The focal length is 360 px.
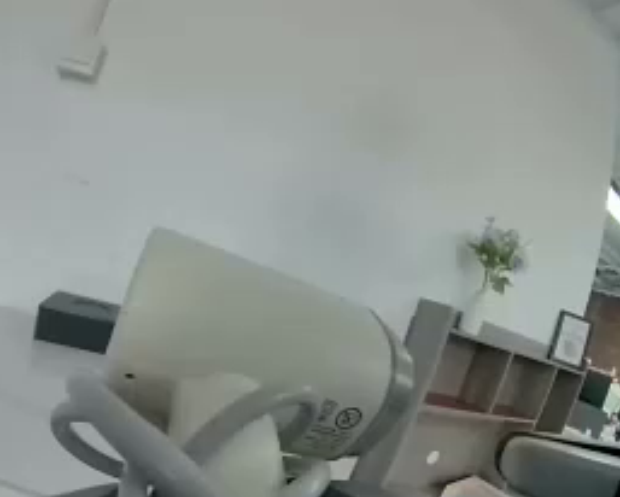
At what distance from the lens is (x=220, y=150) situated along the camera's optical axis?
79.2 cm

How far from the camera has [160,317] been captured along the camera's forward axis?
0.100 meters

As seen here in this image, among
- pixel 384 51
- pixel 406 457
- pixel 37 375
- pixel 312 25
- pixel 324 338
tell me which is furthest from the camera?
pixel 406 457

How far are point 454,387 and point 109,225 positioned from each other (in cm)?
115.3

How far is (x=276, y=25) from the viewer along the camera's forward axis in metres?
0.832

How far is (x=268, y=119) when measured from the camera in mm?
835

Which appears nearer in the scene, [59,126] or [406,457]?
[59,126]

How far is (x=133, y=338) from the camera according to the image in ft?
0.318

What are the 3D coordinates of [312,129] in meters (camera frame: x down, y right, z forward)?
(-0.287, 0.011, 0.882)

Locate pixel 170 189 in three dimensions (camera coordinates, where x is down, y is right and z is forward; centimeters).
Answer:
(-13.5, -29.6, 75.0)

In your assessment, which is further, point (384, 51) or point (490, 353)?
point (490, 353)

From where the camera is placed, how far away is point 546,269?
1317 millimetres

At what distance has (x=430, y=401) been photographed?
1.001 m

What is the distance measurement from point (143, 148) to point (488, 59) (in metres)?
1.087

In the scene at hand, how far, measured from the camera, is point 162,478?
6.6 centimetres

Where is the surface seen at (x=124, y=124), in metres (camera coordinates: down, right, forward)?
(-0.278, -0.380, 0.701)

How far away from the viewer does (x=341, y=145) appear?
91.7cm

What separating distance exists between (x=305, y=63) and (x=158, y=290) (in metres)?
0.894

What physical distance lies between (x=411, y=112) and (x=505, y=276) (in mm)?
507

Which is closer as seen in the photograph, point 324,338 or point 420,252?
point 324,338

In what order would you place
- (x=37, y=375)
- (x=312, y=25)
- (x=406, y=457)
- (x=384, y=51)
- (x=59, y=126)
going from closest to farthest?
1. (x=37, y=375)
2. (x=59, y=126)
3. (x=312, y=25)
4. (x=384, y=51)
5. (x=406, y=457)

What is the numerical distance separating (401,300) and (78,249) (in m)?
0.836

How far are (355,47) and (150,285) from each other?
0.993 m
